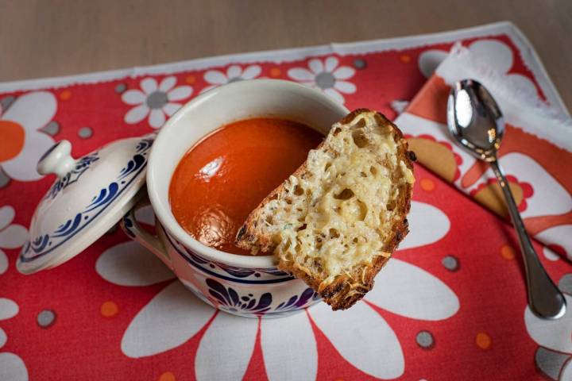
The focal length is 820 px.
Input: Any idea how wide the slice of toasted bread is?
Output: 6.7cm
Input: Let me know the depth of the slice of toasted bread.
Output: 43.0cm
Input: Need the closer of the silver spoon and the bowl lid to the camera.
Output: the bowl lid
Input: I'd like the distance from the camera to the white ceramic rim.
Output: 43.8cm
